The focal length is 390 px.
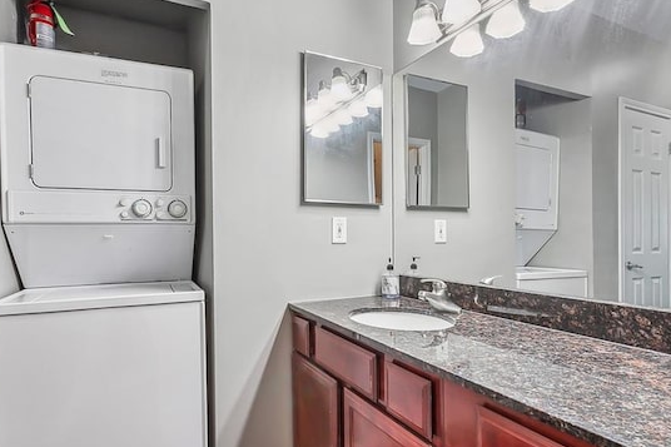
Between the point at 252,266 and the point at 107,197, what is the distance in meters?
0.66

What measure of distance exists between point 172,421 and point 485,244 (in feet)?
4.85

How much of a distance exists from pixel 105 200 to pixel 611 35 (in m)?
1.87

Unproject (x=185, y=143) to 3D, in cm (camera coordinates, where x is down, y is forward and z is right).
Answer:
(-36, 173, -67)

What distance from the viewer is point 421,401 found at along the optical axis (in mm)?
971

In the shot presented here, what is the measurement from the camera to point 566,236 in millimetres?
1367

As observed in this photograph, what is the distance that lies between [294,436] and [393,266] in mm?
950

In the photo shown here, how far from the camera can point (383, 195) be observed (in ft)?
6.67

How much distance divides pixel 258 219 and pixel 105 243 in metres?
0.67

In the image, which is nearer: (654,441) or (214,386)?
(654,441)

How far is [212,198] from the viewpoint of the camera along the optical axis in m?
1.64

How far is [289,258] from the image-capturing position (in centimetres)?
178

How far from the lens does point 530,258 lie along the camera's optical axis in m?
1.48

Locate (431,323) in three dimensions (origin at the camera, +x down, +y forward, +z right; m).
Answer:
(0.40, 1.55, 0.38)

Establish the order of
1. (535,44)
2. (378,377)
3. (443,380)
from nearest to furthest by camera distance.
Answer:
(443,380), (378,377), (535,44)

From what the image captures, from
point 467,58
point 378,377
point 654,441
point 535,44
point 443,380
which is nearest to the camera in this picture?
point 654,441

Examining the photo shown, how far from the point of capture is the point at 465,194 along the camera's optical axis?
1.82 metres

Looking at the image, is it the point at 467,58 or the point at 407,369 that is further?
the point at 467,58

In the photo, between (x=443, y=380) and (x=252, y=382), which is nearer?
(x=443, y=380)

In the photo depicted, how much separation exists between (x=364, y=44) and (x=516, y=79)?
80 centimetres

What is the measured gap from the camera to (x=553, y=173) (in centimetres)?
142

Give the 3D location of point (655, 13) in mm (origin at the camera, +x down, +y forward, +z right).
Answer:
(-581, 1136, 886)

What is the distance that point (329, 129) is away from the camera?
1.90m
